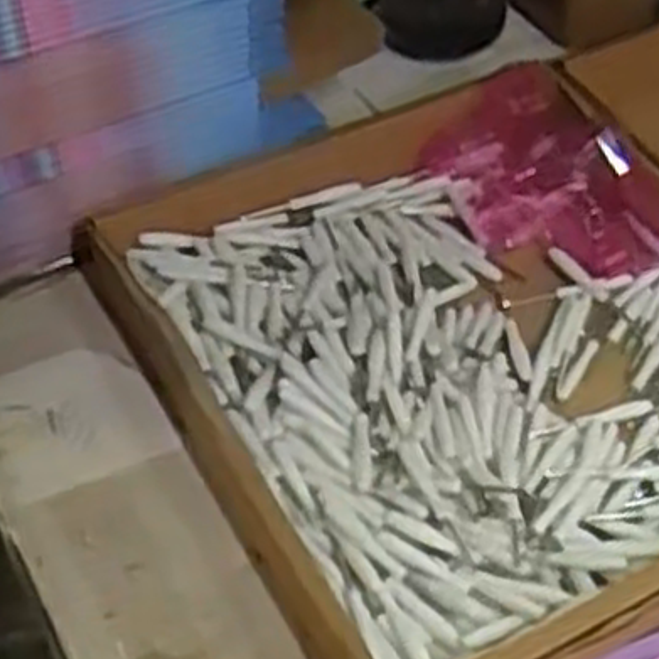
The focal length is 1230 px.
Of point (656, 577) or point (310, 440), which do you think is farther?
point (310, 440)

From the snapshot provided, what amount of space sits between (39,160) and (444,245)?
0.855 feet

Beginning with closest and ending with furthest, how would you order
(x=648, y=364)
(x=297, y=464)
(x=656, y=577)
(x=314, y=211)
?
(x=656, y=577), (x=297, y=464), (x=648, y=364), (x=314, y=211)

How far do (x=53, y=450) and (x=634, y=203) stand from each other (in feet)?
1.345

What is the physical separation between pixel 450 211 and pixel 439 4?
176mm

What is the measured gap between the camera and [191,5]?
2.430ft

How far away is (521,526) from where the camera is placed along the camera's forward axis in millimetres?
640

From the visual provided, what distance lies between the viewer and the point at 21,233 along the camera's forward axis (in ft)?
2.556

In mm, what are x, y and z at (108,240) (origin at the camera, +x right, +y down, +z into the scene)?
(-135, -55, 768)

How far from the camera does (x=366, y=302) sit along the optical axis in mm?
750

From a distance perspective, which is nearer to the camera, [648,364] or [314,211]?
[648,364]

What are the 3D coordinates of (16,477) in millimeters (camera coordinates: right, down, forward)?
(-174, 82, 705)

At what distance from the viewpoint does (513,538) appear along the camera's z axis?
63.5cm

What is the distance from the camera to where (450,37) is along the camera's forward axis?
91.9 centimetres

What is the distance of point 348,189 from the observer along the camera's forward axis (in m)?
0.832

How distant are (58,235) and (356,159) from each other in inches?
7.92

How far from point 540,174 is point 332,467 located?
0.295 metres

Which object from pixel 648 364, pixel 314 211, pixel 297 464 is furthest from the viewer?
pixel 314 211

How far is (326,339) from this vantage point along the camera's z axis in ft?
2.403

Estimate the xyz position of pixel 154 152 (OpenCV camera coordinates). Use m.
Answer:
(-0.111, -0.113, 0.790)

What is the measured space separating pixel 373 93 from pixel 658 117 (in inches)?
8.45

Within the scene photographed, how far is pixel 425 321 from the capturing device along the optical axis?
0.730 m

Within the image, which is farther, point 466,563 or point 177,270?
point 177,270
